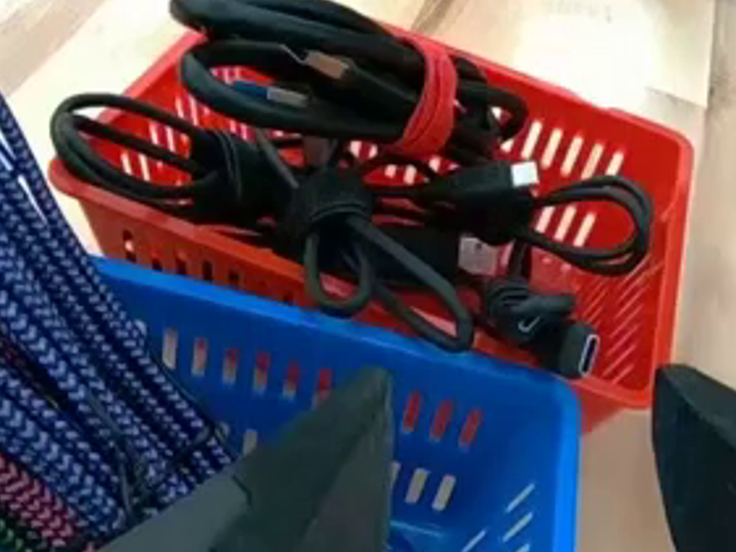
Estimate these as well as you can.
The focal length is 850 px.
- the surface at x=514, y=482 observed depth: 19 cm
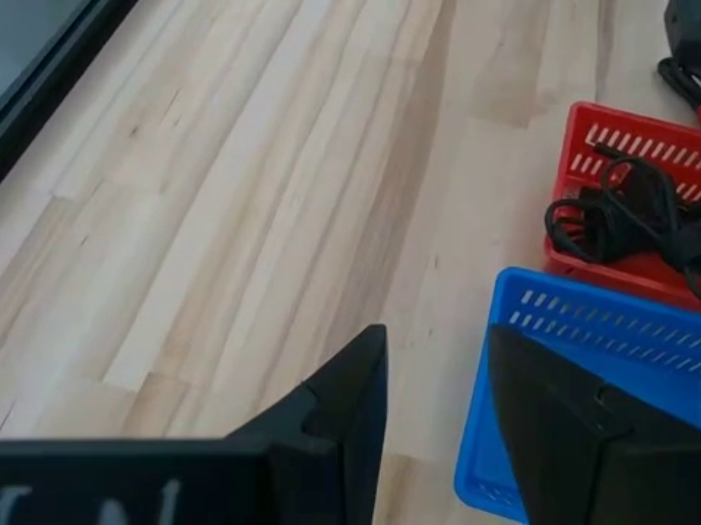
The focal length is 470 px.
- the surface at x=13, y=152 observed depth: 35 cm
